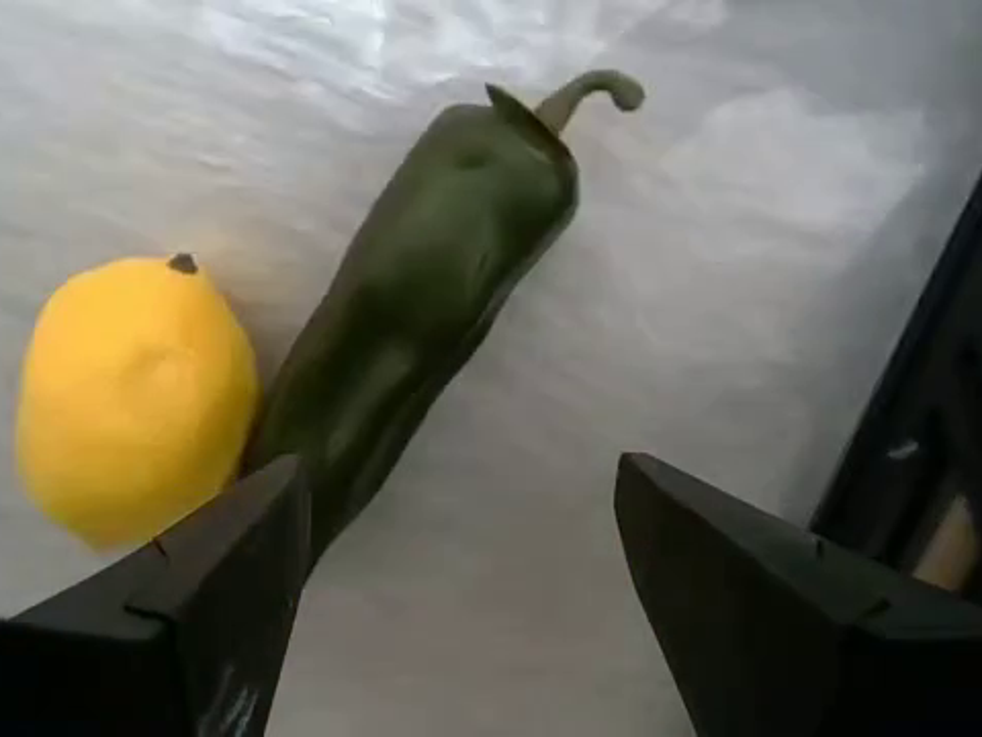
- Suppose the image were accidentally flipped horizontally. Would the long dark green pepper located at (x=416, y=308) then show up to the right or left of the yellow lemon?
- Left.
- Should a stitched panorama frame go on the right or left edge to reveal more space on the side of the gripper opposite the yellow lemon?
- Right.
